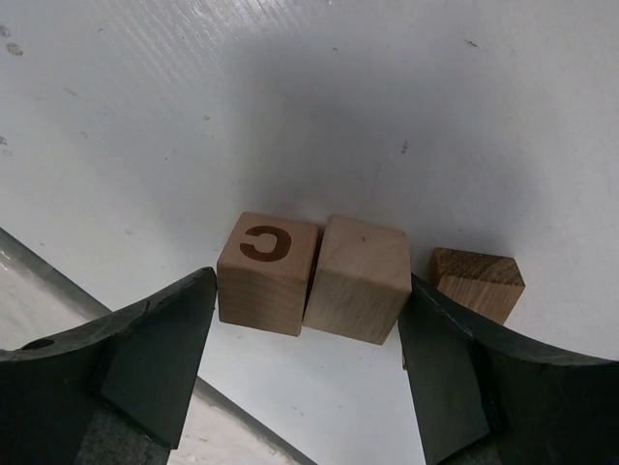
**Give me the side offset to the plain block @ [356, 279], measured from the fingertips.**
For the plain block @ [356, 279]: 1.8 centimetres to the right.

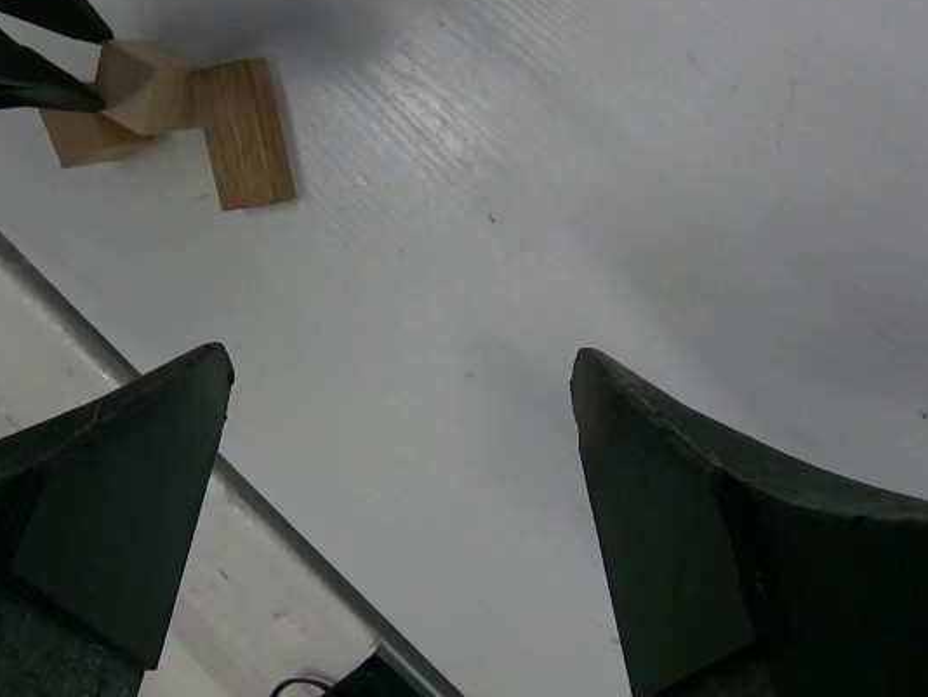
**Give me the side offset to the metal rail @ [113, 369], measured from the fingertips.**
For the metal rail @ [113, 369]: 16.1 centimetres to the left.

